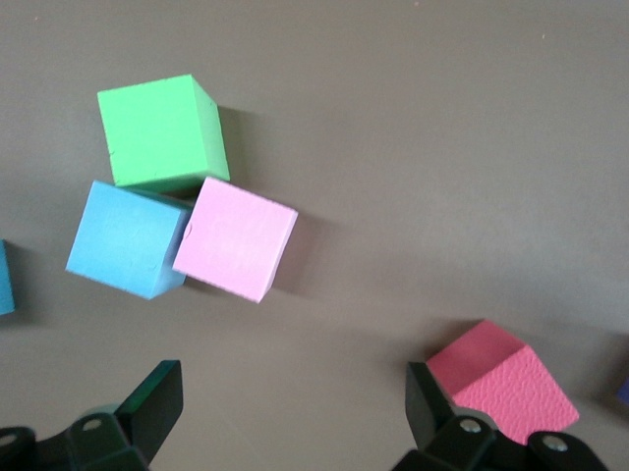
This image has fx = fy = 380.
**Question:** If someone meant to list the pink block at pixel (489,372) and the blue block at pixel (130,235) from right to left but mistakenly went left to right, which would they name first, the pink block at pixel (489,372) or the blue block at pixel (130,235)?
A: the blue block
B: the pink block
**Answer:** A: the blue block

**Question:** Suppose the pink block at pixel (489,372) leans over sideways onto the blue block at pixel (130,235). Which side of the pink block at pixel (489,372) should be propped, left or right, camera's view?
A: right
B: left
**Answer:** B: left

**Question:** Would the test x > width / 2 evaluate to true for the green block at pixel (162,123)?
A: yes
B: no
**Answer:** B: no

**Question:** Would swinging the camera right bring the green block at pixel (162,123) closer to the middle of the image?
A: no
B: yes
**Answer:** A: no

